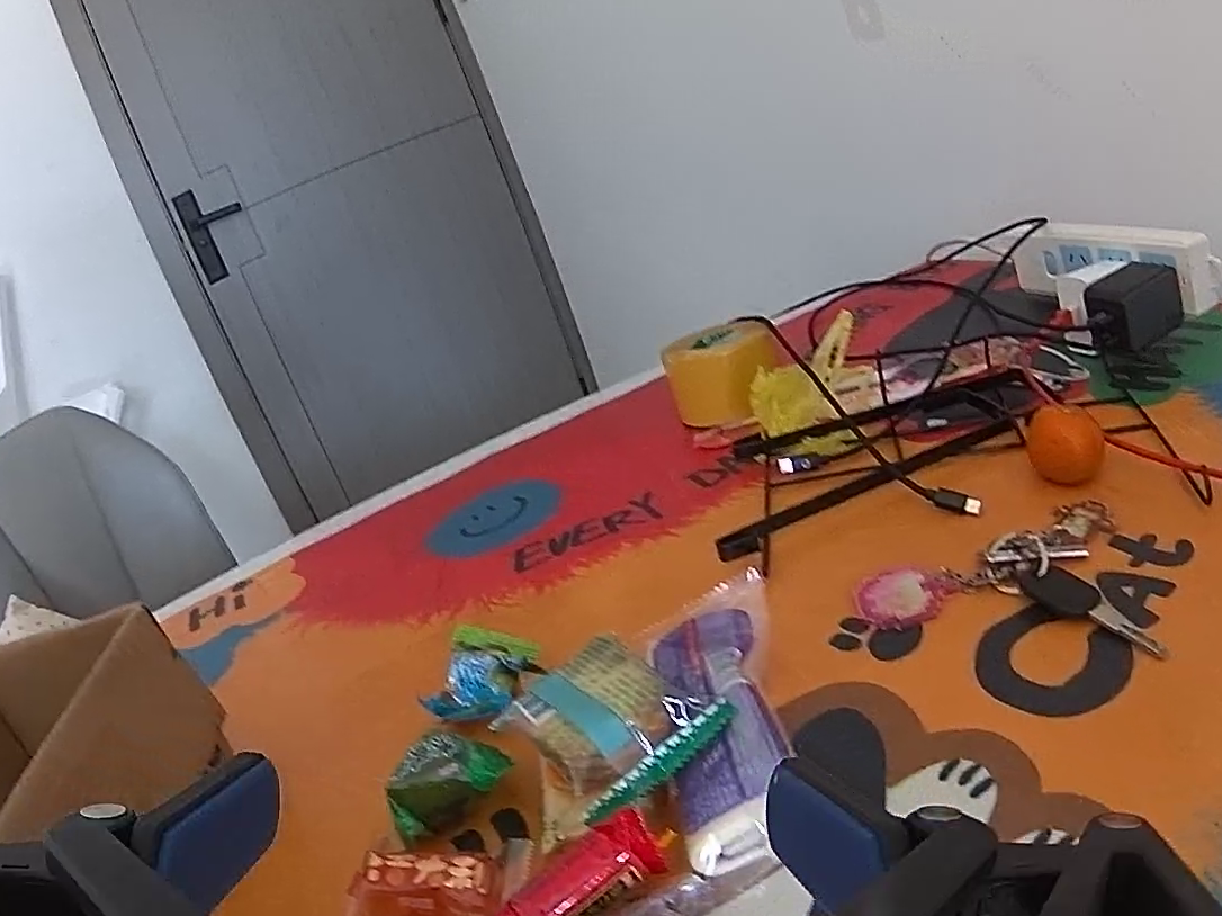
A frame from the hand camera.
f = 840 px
In the camera image, the orange packet at pixel (427,885) is present on which side of the power strip: right or left? Format: JSON
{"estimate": "left"}

After turning this image 90 degrees to the left, is the power strip in the bottom or top half? Format: JSON
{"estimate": "top"}

If the arm on the image's right takes whichever of the two is further right, which does it take, the green packet at pixel (445,778) or the tape roll? Format: JSON
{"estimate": "the tape roll"}

Should the operator aim the camera further left or right to push the orange fruit at pixel (1063,446) out of the frame sooner? Format: JSON
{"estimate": "left"}

If your gaze crosses the photo side to side and lands on the orange fruit at pixel (1063,446) earlier than the tape roll, which edge is it heading toward, left or right? Format: JSON
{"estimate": "left"}

Which is safer from a crop that removes the bottom part of the photo, the power strip or the orange fruit at pixel (1063,446)? Format: JSON
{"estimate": "the power strip"}

